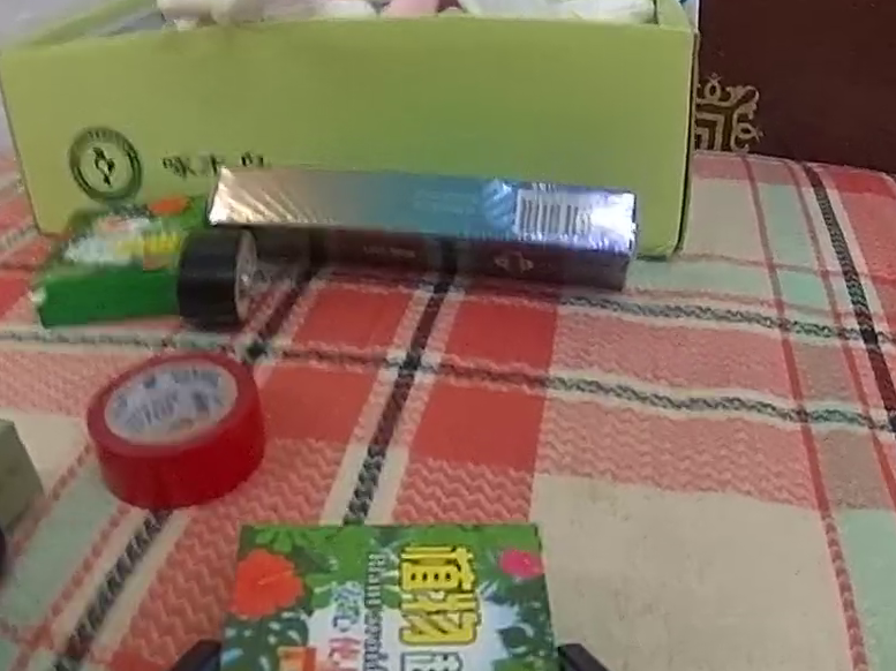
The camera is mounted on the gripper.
Q: A hand reaching in from which edge of the photo is less likely to knock the red tape roll, left or right?
A. left
B. right
A: B
Q: If this photo were cut into a left photo and a right photo, which one, left or right, would the red tape roll mostly be missing from?
A. right
B. left
A: A
